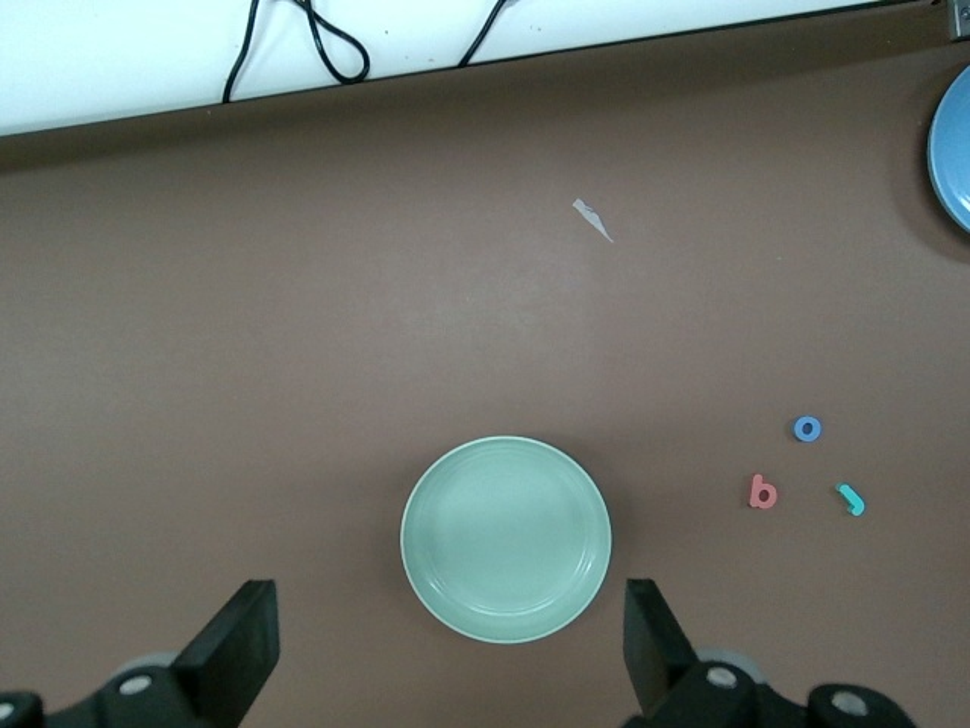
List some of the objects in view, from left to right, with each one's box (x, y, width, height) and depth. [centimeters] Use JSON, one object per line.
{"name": "green plate", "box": [400, 437, 211, 206], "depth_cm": 57.1}
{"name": "red letter b", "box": [749, 473, 29, 37], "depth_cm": 56.9}

